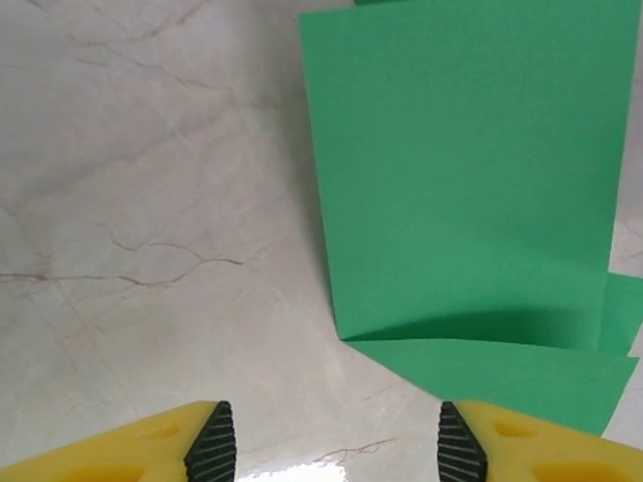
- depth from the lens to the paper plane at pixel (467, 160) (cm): 16.3
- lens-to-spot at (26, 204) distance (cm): 13.5
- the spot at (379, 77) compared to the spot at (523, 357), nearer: spot at (379, 77)
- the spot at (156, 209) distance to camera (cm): 15.0
